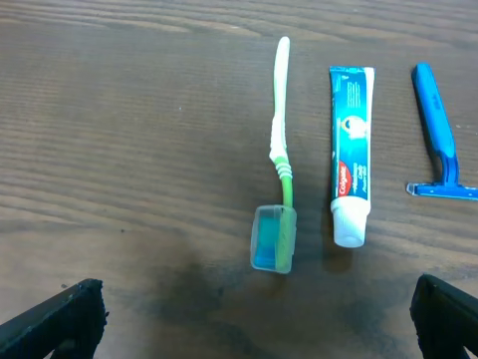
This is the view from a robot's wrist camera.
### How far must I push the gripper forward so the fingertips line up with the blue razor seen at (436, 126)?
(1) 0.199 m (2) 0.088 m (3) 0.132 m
(3) 0.132 m

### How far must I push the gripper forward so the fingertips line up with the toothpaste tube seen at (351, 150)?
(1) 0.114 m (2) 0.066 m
(1) 0.114 m

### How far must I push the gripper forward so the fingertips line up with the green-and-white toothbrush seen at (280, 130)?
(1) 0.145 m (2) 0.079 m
(1) 0.145 m

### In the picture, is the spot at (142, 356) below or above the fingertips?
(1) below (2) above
(1) below

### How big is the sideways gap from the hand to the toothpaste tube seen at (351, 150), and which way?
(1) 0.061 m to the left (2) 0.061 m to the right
(2) 0.061 m to the right

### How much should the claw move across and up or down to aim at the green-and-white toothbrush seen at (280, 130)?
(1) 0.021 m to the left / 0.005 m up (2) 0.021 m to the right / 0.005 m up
(2) 0.021 m to the right / 0.005 m up

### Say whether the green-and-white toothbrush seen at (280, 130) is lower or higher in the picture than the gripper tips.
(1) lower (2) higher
(2) higher

